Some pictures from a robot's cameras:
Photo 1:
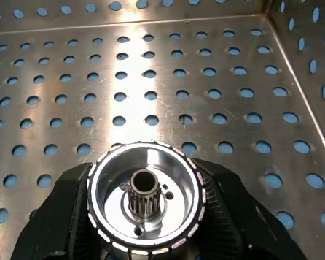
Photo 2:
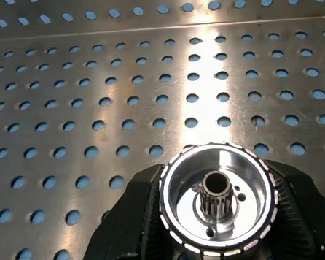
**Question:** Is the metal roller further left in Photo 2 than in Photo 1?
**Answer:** no

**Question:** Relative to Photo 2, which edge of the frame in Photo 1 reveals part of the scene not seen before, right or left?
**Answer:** right

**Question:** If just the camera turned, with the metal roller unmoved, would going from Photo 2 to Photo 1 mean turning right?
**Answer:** yes

